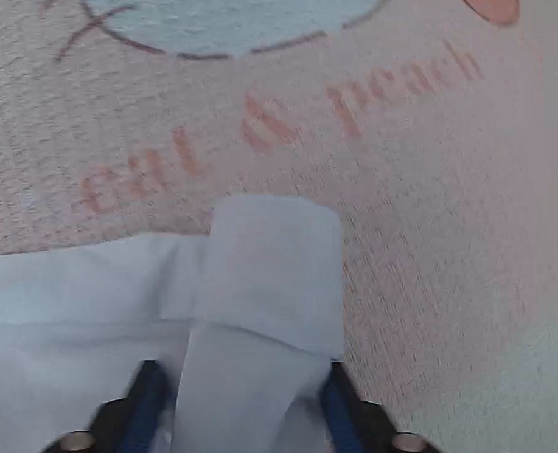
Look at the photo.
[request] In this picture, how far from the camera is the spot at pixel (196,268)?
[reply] 12.1 cm
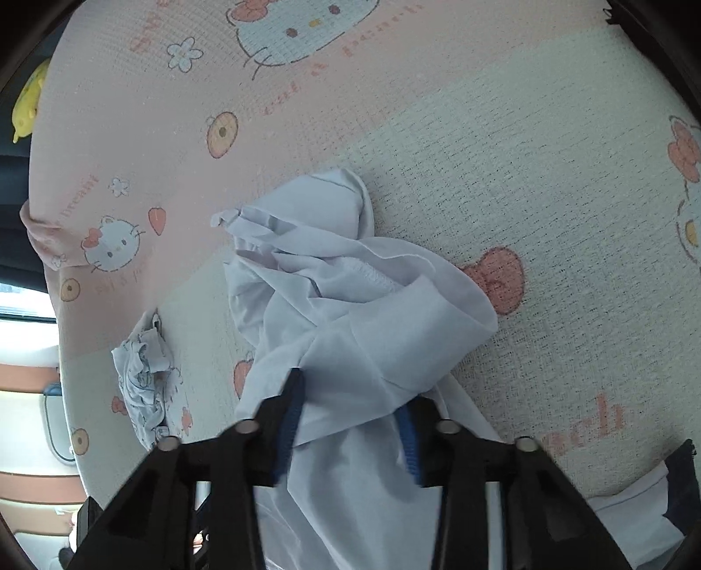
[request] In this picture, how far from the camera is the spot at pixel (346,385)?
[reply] 11.1 cm
